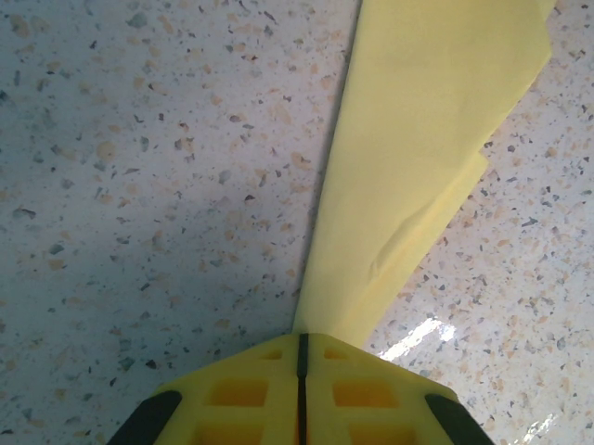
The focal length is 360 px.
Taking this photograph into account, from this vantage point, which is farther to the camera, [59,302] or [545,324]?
[545,324]

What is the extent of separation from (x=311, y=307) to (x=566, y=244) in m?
0.082

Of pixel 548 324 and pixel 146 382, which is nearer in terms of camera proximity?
pixel 146 382

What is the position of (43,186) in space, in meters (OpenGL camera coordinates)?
(-0.059, 0.008, -0.083)

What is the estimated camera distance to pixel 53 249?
0.084 meters

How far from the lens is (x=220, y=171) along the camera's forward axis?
9.1cm

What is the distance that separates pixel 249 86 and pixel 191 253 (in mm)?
45

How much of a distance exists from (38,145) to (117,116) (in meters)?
0.019

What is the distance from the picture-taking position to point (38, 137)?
8.3 cm

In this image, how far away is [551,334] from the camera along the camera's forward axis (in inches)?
4.27

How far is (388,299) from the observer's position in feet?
0.323

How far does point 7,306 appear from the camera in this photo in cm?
8.2

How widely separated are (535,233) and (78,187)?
0.126 m

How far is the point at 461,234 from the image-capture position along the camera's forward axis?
0.338 feet

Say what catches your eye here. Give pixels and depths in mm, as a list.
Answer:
- paper [418,158]: 99 mm

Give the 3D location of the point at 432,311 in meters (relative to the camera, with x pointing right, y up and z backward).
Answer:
(0.038, -0.025, -0.101)

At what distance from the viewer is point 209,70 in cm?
9.1
